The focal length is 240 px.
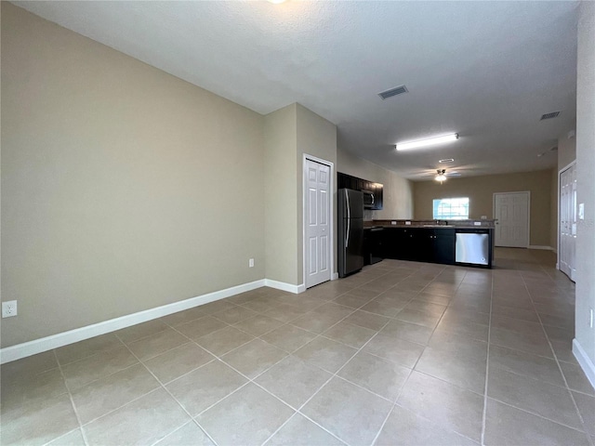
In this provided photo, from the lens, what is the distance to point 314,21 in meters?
2.04

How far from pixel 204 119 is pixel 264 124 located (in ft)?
3.50

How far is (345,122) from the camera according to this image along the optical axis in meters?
4.23

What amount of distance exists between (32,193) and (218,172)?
1783 mm

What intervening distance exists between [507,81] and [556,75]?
49 cm

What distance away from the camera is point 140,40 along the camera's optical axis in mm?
2262

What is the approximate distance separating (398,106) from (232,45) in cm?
254

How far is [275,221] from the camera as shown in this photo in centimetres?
377

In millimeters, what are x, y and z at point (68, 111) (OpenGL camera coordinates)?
(-2056, 1005, -2113)

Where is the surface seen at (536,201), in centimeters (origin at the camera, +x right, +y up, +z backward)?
(841, 77, -827)

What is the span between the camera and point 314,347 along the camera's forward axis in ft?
6.61

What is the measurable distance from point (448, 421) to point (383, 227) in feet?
18.2

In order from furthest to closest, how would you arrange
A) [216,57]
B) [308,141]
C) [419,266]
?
[419,266]
[308,141]
[216,57]

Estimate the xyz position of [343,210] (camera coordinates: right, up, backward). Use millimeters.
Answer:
(837, 228, -4281)

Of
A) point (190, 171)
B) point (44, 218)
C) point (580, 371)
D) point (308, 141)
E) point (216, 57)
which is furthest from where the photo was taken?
point (308, 141)

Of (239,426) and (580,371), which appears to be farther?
(580,371)

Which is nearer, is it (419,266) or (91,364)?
(91,364)

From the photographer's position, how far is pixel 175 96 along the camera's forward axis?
2820 millimetres

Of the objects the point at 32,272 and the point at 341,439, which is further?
the point at 32,272

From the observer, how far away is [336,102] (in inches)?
138

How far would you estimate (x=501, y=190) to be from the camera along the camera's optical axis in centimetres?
887

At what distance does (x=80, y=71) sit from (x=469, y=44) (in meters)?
3.71

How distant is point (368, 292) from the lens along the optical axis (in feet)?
11.5
